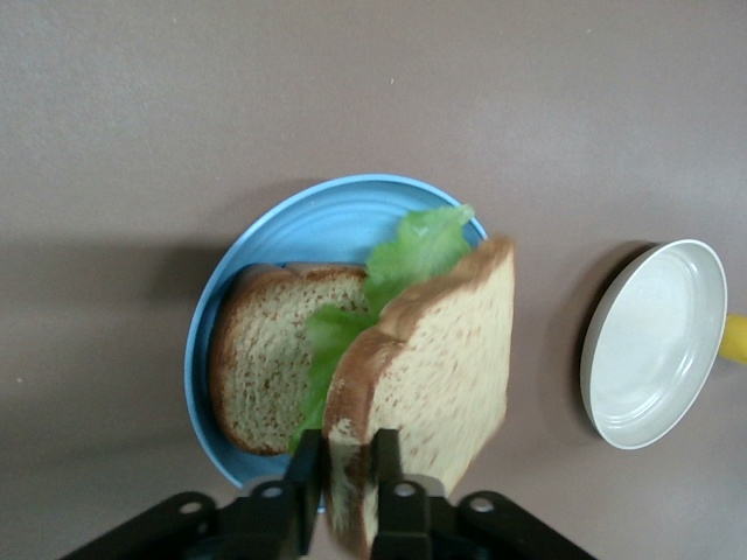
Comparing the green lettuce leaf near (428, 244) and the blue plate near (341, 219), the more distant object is the blue plate.
